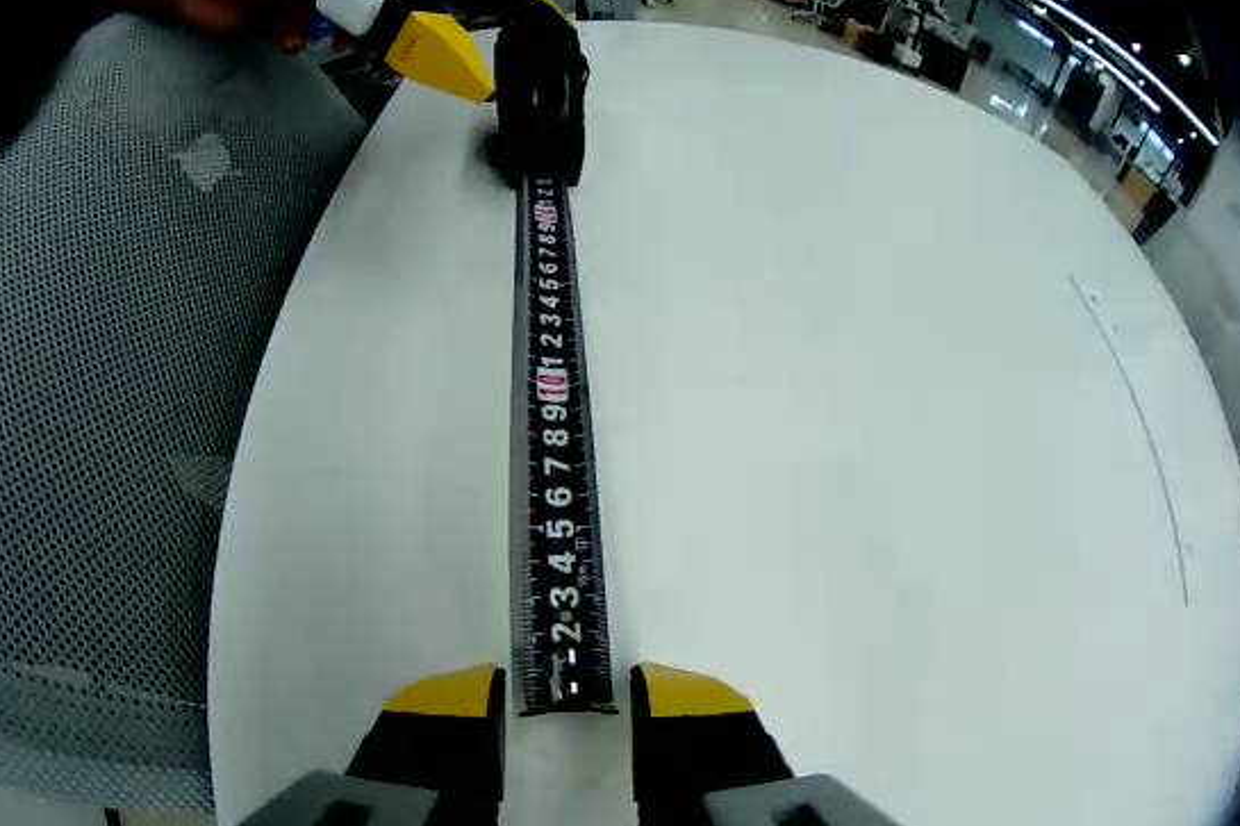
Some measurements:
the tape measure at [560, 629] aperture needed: 2.4 centimetres
